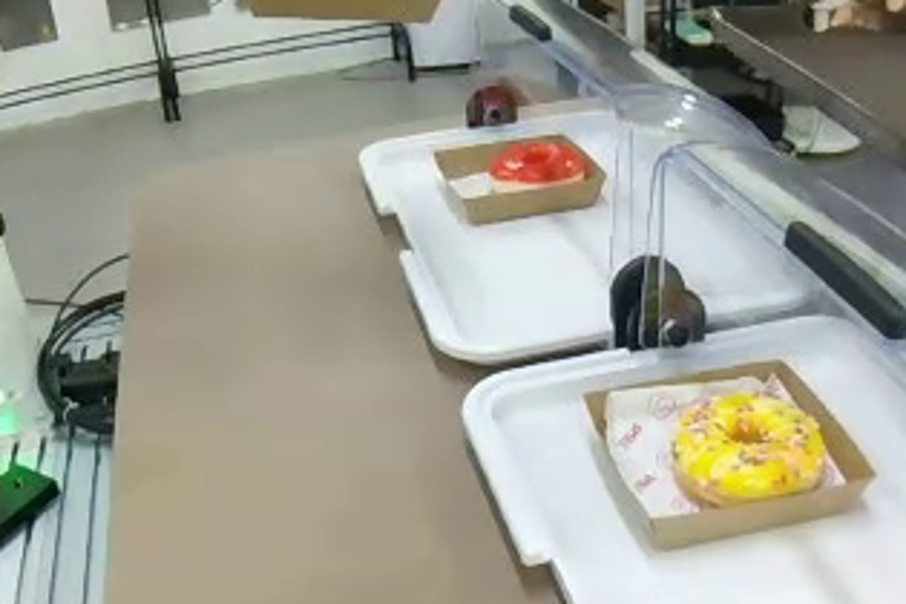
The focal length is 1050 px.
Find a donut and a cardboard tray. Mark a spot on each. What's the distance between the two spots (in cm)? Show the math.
Donut: at (746, 447), depth ≈ 60.1 cm
Cardboard tray: at (464, 159), depth ≈ 104.3 cm
Difference in the image plane ≈ 30.9 cm
Depth difference = 104.3 - 60.1 = 44.2 cm
Total distance = √(difference in the image plane² + depth difference²) = √(30.9² + 44.2²) = 53.9 cm
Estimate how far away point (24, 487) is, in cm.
91.4
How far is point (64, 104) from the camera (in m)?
4.136
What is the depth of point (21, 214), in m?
3.263
